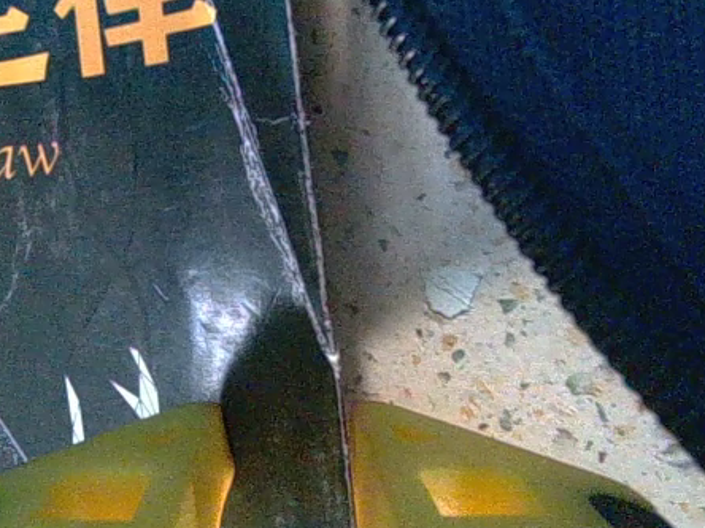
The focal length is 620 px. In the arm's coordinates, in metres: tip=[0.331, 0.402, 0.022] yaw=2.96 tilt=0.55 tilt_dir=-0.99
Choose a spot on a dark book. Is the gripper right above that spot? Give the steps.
Dark book: at (40, 232)
Where the gripper would land: (283, 433)
Gap right in the image ≈ -0.038 m
Gap up in the image ≈ 0.030 m
Image right, in the arm's axes = (cos(yaw), sin(yaw)) = (cos(2.96), sin(2.96)) = (-0.984, 0.181)
Image up, in the arm's axes = (-sin(yaw), cos(yaw)) = (-0.181, -0.984)
Move = gap right × image right + gap up × image up = -0.038 × (-0.984, 0.181) + 0.030 × (-0.181, -0.984) = (0.032, -0.036) m
Goal = tip + move = (0.331, 0.402) + (0.032, -0.036) = (0.363, 0.366) m
Length of the move = √(0.032² + (-0.036)²) = 0.048 m
Lined up (within 0.02 m)? 0.048 ≥ 0.02, so no
